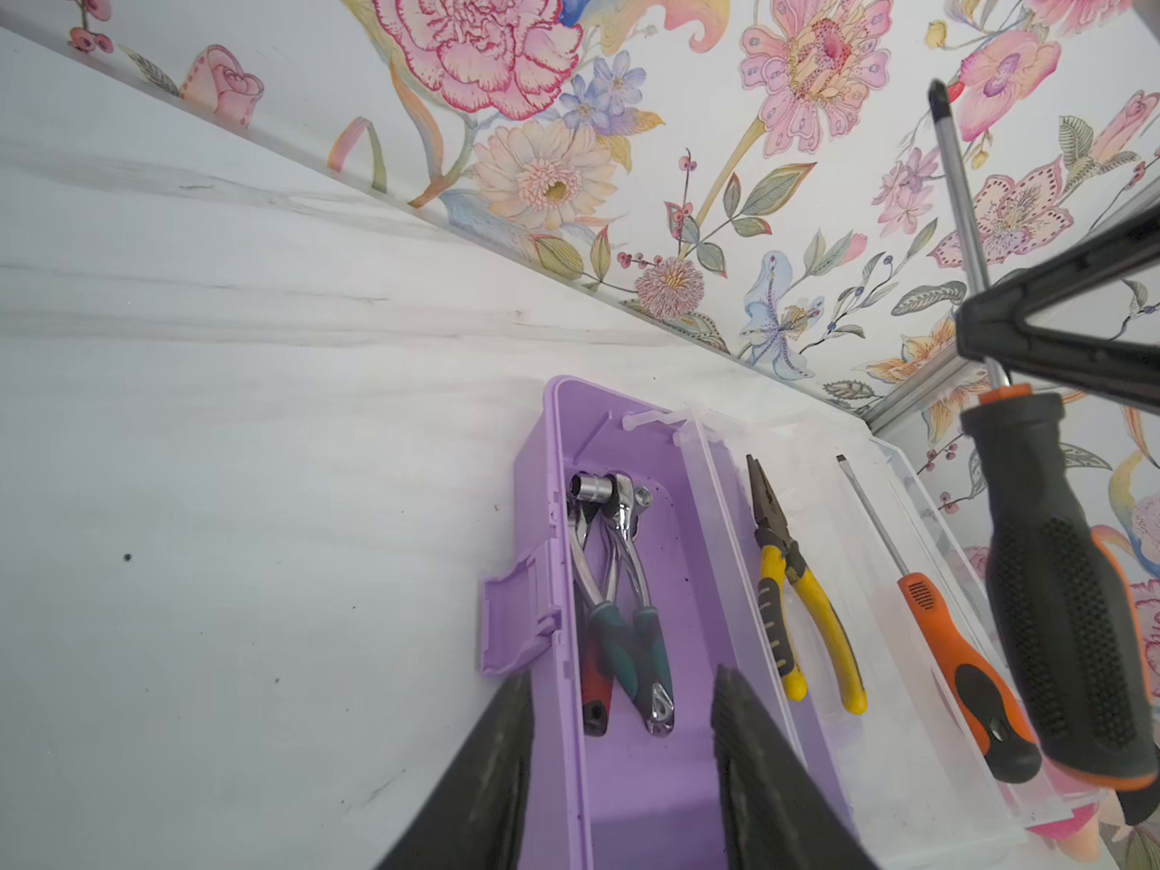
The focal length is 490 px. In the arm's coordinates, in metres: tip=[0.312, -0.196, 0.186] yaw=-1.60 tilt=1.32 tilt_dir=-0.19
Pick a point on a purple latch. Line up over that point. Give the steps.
Purple latch: pixel (522, 618)
Spot straight below the gripper: (387, 848)
Gap right in the picture ~ 0.031 m
Gap up in the picture ~ 0.085 m
Picture right, in the arm's axes = (cos(yaw), sin(yaw)) = (cos(-1.60), sin(-1.60)) = (-0.029, -1.000)
Picture up, in the arm's axes = (-sin(yaw), cos(yaw)) = (1.000, -0.029)
Move = gap right * picture right + gap up * picture up = 0.031 * (-0.029, -1.000) + 0.085 * (1.000, -0.029) = (0.084, -0.033) m
Target = tip + move = (0.312, -0.196) + (0.084, -0.033) = (0.396, -0.229) m
Distance to move = sqrt(0.084**2 + (-0.033)**2) = 0.090 m
Already lined up (within 0.02 m)? 0.090 >= 0.02, so no
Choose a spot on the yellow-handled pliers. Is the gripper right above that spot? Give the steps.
Yellow-handled pliers: pixel (805, 596)
Spot straight below the gripper: (387, 848)
Gap right in the picture ~ 0.195 m
Gap up in the picture ~ 0.119 m
Picture right, in the arm's axes = (cos(yaw), sin(yaw)) = (cos(-1.60), sin(-1.60)) = (-0.029, -1.000)
Picture up, in the arm's axes = (-sin(yaw), cos(yaw)) = (1.000, -0.029)
Move = gap right * picture right + gap up * picture up = 0.195 * (-0.029, -1.000) + 0.119 * (1.000, -0.029) = (0.113, -0.198) m
Target = tip + move = (0.312, -0.196) + (0.113, -0.198) = (0.425, -0.394) m
Distance to move = sqrt(0.113**2 + (-0.198)**2) = 0.228 m
Lined up (within 0.02 m)? 0.228 >= 0.02, so no
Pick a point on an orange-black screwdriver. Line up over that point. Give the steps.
Orange-black screwdriver: pixel (946, 647)
Spot straight below the gripper: (387, 848)
Gap right in the picture ~ 0.249 m
Gap up in the picture ~ 0.084 m
Picture right, in the arm's axes = (cos(yaw), sin(yaw)) = (cos(-1.60), sin(-1.60)) = (-0.029, -1.000)
Picture up, in the arm's axes = (-sin(yaw), cos(yaw)) = (1.000, -0.029)
Move = gap right * picture right + gap up * picture up = 0.249 * (-0.029, -1.000) + 0.084 * (1.000, -0.029) = (0.077, -0.251) m
Target = tip + move = (0.312, -0.196) + (0.077, -0.251) = (0.389, -0.447) m
Distance to move = sqrt(0.077**2 + (-0.251)**2) = 0.263 m
Already lined up (within 0.02 m)? 0.263 >= 0.02, so no
